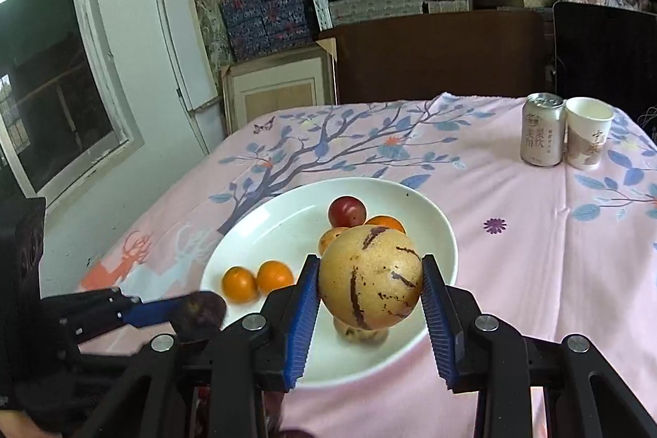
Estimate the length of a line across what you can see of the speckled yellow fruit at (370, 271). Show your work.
Real size ~ 4.1 cm
Edge pixels: (365, 330), (375, 226)
Size in pixels = sqrt((375 - 365)**2 + (330 - 226)**2) = 104 px
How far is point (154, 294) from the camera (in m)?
0.31
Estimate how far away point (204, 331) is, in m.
0.16
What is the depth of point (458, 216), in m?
0.35
